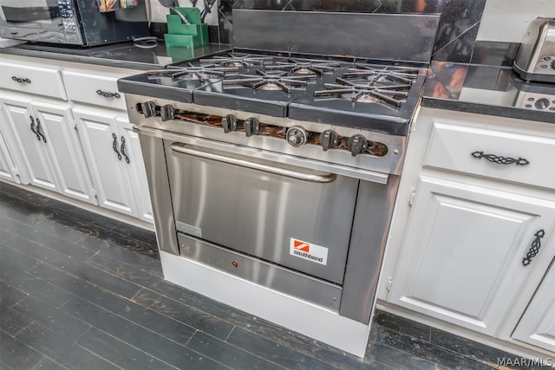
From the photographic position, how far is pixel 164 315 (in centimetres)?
136

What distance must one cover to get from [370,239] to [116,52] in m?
1.36

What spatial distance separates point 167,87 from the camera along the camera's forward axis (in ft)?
3.32

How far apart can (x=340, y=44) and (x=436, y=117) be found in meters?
0.62

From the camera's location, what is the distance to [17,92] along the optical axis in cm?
172

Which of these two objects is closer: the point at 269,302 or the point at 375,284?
the point at 375,284

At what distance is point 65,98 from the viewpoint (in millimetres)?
1567

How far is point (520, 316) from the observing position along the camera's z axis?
1.10 metres

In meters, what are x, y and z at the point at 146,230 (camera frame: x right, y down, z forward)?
(-0.72, 0.25, 1.84)

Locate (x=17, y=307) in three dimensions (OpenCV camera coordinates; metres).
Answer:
(-1.07, 0.50, 1.39)

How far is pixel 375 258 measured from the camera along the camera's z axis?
0.99 metres

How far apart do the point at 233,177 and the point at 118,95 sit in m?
0.71

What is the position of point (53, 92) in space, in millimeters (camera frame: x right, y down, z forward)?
(-1050, -434, 1576)

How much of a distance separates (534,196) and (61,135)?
198cm

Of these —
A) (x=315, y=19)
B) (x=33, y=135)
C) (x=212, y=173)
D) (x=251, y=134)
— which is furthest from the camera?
(x=33, y=135)

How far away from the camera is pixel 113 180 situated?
5.54 feet

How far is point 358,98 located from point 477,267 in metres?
0.68

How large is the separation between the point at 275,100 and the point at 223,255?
2.18ft

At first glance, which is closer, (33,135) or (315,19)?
(315,19)

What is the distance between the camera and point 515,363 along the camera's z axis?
1.19 meters

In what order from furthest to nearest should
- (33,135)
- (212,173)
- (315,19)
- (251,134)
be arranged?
(33,135) → (315,19) → (212,173) → (251,134)

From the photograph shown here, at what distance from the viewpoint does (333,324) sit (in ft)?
3.90

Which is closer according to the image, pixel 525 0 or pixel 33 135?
pixel 525 0
